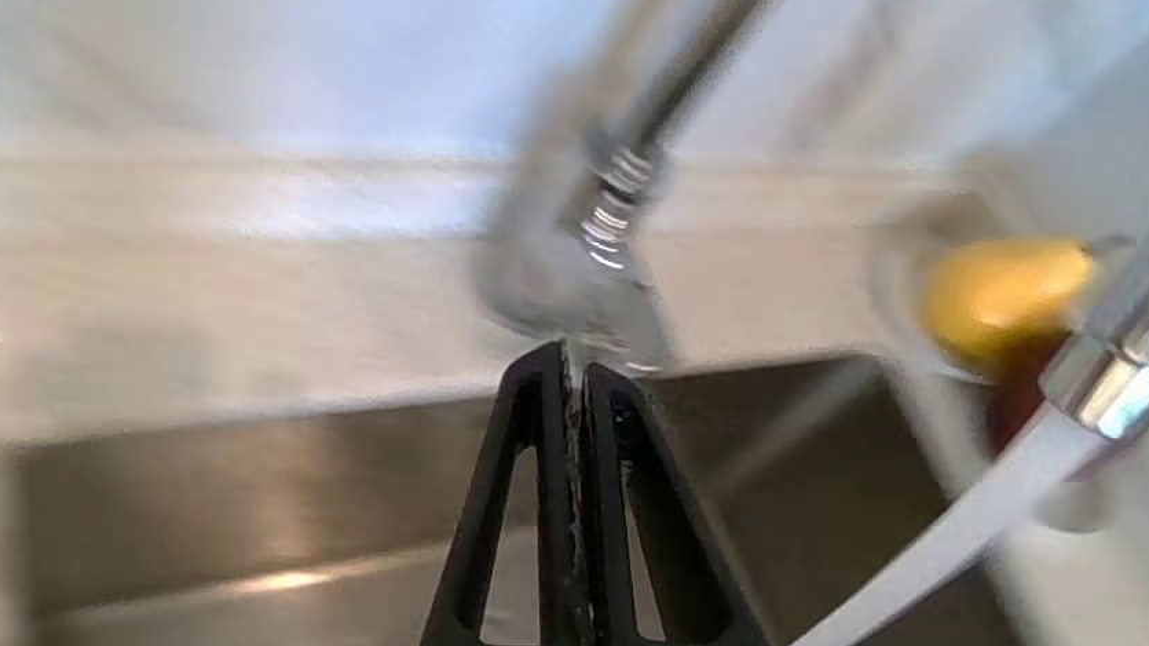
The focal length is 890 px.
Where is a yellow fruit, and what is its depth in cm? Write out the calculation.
Position in the image: (1005, 283)
Opposite edges: (974, 243), (1039, 334)
Span in pixels = √((1039 - 974)² + (334 - 243)²) = 112 px
True span ≈ 7.0 cm
Distance from the camera = focal length × true span / span in pixels = 890 × 7.0 / 112 = 55.6 cm
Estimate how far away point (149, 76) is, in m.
0.340
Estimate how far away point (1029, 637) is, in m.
0.496
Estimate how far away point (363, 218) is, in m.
0.444
